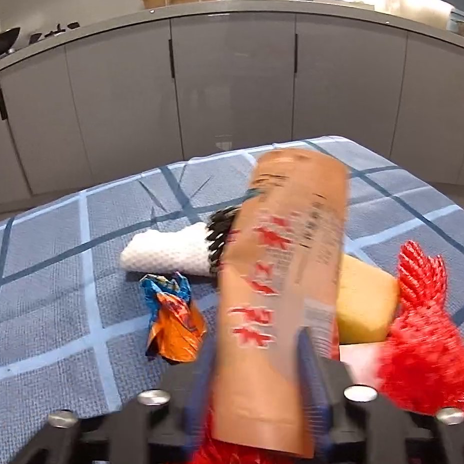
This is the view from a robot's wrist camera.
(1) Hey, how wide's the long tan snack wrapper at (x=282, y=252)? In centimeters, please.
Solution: 5.1 cm.
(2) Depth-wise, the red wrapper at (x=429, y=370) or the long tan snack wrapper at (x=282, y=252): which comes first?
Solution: The red wrapper.
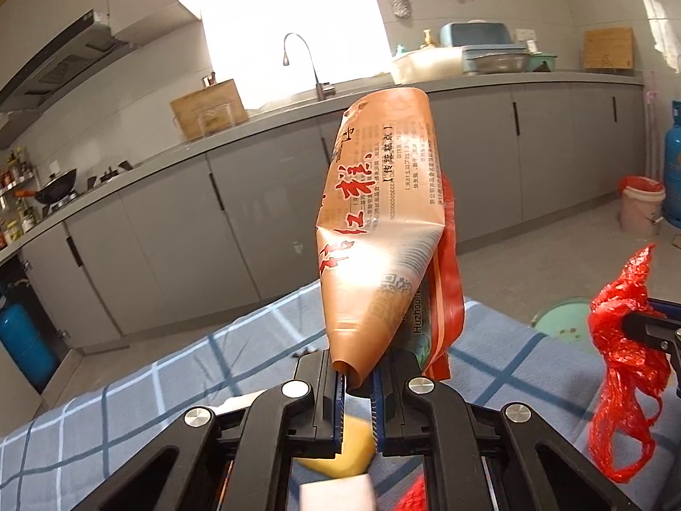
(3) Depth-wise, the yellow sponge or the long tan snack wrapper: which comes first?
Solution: The long tan snack wrapper.
